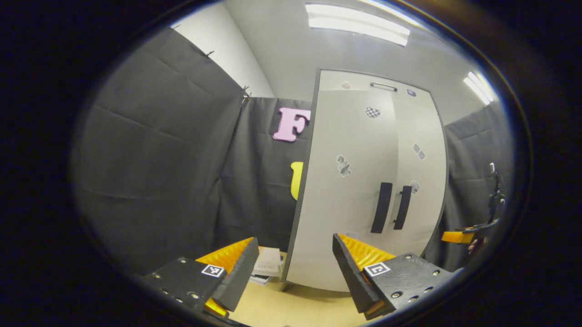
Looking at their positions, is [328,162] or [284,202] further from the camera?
[284,202]

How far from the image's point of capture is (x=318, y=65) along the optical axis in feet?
6.015

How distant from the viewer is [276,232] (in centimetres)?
97.6

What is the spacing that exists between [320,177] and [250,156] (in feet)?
2.607

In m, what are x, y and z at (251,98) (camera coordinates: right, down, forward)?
(-0.389, -0.742, 1.246)

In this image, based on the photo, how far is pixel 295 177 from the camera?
1.054 meters

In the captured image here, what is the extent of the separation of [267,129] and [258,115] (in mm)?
191

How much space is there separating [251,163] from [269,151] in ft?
0.591

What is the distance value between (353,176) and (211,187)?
3.034ft

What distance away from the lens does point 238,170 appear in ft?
3.487

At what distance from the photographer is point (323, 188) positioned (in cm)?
41.5

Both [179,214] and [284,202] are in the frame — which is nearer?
[179,214]

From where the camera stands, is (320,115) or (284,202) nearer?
(320,115)

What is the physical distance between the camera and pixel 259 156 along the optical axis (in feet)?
3.602

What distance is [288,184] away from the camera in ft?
3.446

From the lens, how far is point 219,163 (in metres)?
1.008

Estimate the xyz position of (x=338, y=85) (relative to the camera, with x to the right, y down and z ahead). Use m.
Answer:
(0.192, -0.370, 0.486)
